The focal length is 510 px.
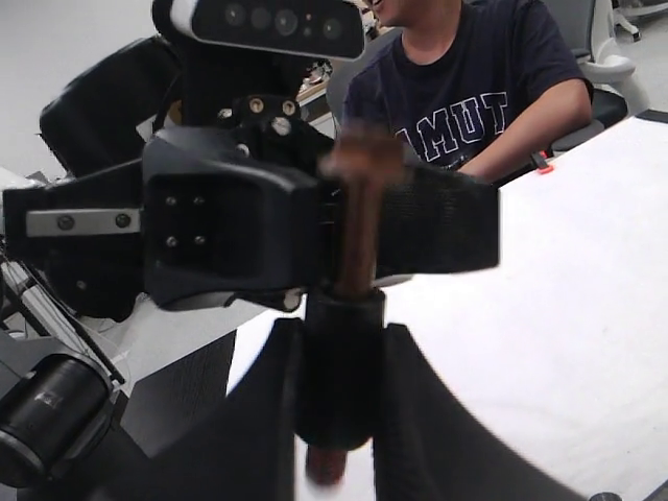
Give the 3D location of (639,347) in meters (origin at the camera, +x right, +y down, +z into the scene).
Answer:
(0.217, 0.086, 0.374)

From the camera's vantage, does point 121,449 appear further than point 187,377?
No

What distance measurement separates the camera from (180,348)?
289.4 cm

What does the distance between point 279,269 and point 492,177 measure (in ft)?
2.75

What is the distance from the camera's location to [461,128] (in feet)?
3.24

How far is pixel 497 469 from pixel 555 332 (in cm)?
39.6

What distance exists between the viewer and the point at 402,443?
75 mm

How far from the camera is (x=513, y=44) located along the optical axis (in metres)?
0.93

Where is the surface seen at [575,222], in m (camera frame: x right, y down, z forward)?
(0.250, -0.006, 0.547)

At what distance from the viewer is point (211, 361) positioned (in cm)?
67.8

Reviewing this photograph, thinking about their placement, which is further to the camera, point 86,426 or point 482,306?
point 482,306

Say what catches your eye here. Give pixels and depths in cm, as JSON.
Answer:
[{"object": "black sleeve", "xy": [339, 366], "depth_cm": 10.5}, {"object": "copper bolt", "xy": [360, 230], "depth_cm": 10.2}]

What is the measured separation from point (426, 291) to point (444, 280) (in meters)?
0.02

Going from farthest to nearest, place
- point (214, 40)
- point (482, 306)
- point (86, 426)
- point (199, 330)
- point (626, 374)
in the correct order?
point (199, 330) → point (482, 306) → point (86, 426) → point (626, 374) → point (214, 40)

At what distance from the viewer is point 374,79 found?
1.04 metres

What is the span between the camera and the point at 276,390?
0.09 metres

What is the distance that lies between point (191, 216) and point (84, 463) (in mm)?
384

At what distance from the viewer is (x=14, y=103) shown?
2850 mm
